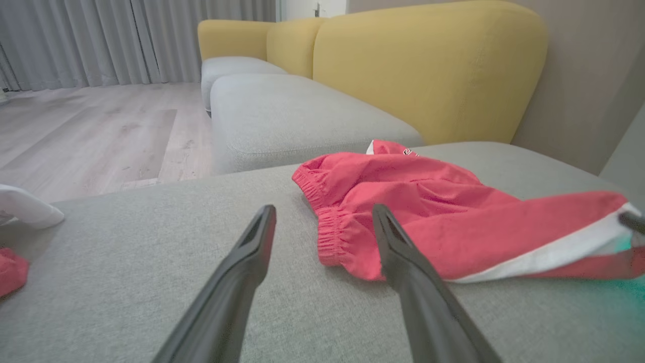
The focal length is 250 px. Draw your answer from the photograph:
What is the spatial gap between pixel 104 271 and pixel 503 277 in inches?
13.04

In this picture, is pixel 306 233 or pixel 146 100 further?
pixel 146 100

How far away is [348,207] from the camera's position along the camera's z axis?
0.703ft

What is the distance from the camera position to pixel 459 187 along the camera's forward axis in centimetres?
25.2

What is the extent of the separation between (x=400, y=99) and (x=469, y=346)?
885mm

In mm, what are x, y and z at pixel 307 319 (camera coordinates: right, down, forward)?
(-11, 89, 171)

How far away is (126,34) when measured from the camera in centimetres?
253.7

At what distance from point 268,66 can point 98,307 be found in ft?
6.471

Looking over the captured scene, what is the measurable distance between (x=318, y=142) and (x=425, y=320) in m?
0.544

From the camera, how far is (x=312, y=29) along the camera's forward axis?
4.789 feet

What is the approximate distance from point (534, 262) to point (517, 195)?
164mm

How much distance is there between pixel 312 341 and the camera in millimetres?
160

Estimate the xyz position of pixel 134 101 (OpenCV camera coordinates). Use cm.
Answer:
(-168.3, -82.0, 213.8)

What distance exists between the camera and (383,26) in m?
0.888

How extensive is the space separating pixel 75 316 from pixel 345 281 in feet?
0.645

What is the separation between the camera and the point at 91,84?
8.539ft

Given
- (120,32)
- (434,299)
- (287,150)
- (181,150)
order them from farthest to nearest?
1. (120,32)
2. (181,150)
3. (287,150)
4. (434,299)

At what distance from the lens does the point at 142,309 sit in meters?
0.171

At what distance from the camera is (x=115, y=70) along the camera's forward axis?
263.7cm

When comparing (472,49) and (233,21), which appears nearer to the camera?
(472,49)

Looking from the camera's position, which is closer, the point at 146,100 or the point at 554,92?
the point at 554,92

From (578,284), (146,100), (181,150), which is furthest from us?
(146,100)

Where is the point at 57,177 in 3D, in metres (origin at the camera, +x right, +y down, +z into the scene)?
(-1.153, -0.068, 1.014)
